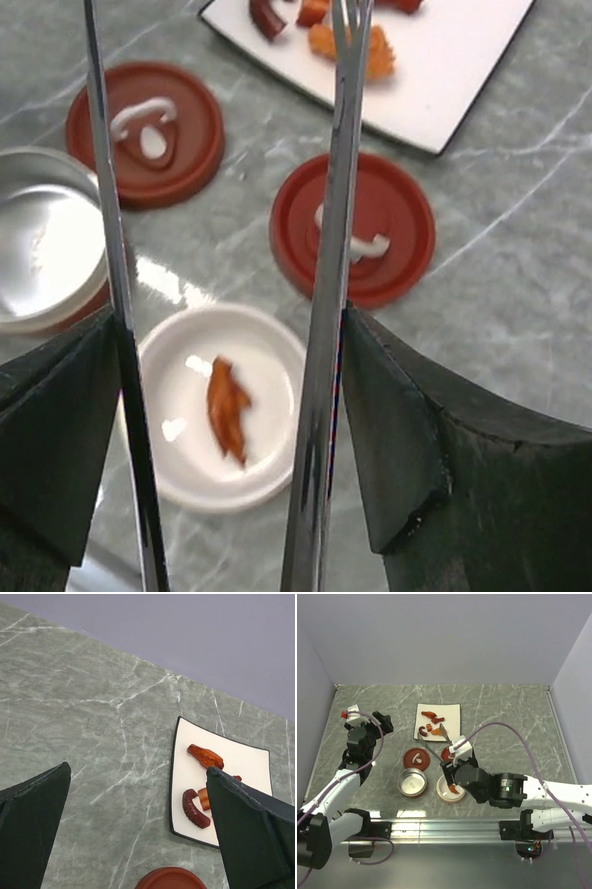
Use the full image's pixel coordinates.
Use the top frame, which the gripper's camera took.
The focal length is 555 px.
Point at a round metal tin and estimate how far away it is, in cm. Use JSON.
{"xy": [14, 234], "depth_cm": 37.6}
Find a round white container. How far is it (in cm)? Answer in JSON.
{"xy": [275, 361], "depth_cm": 35.3}
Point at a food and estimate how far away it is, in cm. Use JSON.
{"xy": [260, 9], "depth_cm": 42.6}
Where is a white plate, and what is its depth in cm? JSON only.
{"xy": [464, 44], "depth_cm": 44.1}
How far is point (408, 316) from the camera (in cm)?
38.4
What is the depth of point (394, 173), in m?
0.398
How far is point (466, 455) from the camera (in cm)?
6.1
